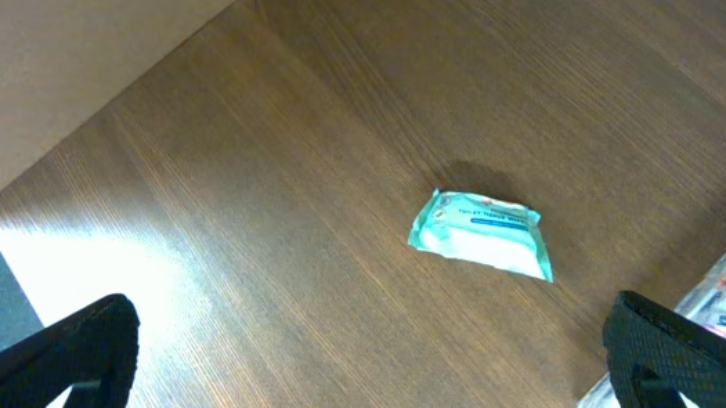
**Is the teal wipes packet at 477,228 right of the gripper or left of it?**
With the gripper as reference, the teal wipes packet at 477,228 sits to the right.

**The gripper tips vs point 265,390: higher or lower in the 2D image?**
The gripper tips are higher in the 2D image.

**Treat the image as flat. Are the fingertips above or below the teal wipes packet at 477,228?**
In the image, the fingertips are below the teal wipes packet at 477,228.

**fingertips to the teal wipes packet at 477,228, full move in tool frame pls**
In the end effector's frame, the offset from the fingertips to the teal wipes packet at 477,228 is 7.7 cm to the right, 15.2 cm down and 25.2 cm forward.

